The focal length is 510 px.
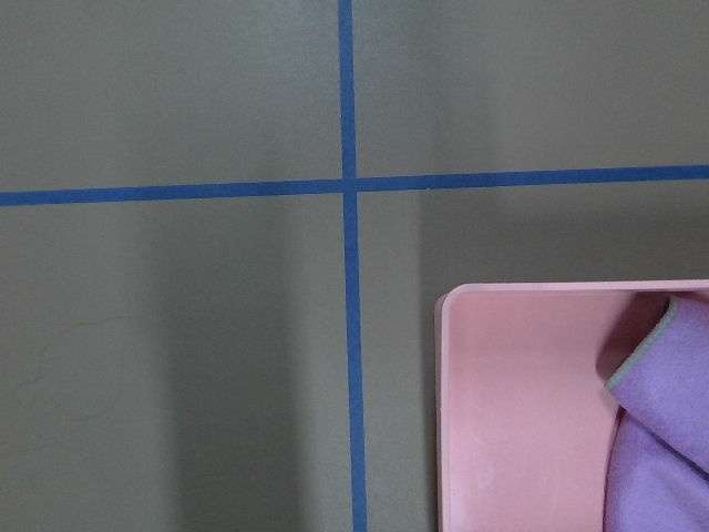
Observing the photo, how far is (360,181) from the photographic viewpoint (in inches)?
14.51

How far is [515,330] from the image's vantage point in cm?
36.1

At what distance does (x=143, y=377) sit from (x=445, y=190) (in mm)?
256

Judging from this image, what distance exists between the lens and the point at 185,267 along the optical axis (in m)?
0.37

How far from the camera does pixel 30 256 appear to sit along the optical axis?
0.37 meters

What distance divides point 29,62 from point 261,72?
17.3 centimetres

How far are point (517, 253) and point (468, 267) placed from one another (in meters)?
0.04

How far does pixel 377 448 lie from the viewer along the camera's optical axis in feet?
1.20

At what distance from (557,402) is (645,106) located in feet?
0.72

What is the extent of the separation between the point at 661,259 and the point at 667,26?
167 millimetres

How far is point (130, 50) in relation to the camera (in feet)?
1.23

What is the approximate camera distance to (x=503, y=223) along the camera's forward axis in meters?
0.36

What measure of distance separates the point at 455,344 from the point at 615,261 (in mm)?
128

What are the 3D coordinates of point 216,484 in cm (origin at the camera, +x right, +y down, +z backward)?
(-10.0, 15.8, -36.8)

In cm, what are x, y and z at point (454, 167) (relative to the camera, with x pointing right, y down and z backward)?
(7.1, -6.9, -36.7)

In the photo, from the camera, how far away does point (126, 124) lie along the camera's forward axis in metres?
0.37

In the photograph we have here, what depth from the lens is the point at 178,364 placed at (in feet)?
1.21

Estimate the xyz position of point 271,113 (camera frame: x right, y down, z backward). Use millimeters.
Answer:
(-61, -109, -371)
